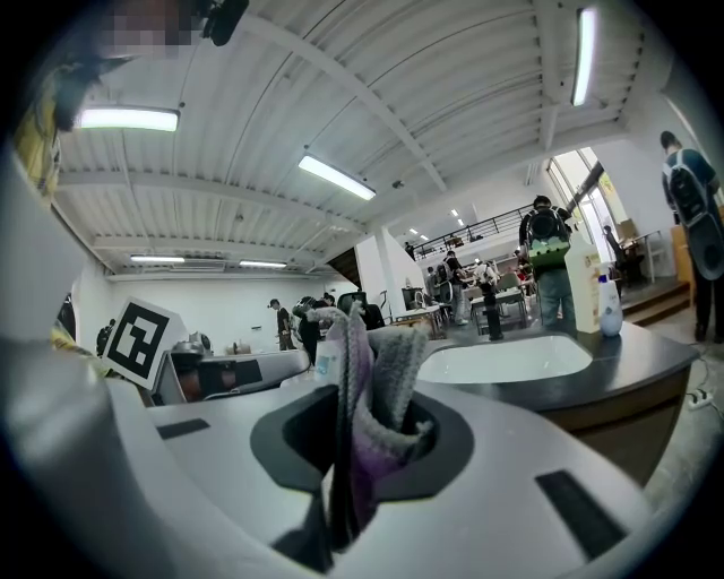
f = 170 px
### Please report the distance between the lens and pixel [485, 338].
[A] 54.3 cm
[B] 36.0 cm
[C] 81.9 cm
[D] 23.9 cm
A

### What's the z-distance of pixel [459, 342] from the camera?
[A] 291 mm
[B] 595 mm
B

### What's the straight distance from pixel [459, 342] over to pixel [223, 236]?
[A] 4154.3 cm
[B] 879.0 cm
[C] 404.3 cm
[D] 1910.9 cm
C

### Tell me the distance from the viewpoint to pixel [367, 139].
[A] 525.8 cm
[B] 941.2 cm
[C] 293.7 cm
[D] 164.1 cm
D

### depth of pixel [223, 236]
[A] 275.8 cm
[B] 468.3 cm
A

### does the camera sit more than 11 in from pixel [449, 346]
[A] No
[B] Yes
B

